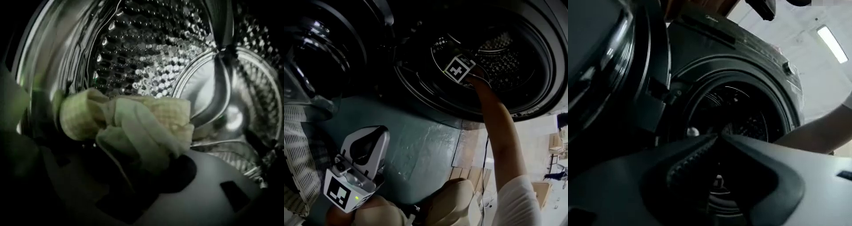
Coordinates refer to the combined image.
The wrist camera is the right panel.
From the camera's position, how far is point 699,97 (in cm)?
30.7

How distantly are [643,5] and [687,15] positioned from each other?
19.2cm

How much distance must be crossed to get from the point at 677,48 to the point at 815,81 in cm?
437.9

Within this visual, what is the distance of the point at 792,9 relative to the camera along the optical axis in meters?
1.465

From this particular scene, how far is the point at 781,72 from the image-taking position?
466 mm

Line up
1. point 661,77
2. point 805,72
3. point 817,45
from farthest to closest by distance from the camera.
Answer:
point 805,72
point 817,45
point 661,77

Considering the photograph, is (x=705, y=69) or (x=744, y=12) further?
(x=744, y=12)

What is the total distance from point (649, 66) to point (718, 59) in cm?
20.7

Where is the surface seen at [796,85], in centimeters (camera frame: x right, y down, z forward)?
(38.0, -10.0, 51.2)

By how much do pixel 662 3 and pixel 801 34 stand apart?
2.468m

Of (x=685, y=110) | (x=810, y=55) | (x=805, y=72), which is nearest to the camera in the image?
(x=685, y=110)

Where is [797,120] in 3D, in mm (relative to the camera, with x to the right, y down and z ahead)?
(344, 49, 484)

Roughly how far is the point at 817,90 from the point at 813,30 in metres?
2.781

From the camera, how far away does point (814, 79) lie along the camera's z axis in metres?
3.153

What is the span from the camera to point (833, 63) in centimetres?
232.5

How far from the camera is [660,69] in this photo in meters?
0.207

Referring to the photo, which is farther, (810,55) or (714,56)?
(810,55)

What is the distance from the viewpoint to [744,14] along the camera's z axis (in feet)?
5.270

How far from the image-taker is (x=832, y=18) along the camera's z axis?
1.344m

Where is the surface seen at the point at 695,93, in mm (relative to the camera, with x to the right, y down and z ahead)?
(-34, -44, 304)

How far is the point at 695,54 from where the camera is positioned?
12.47 inches

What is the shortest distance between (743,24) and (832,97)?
4516 millimetres

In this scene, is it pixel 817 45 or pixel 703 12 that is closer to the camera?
pixel 703 12
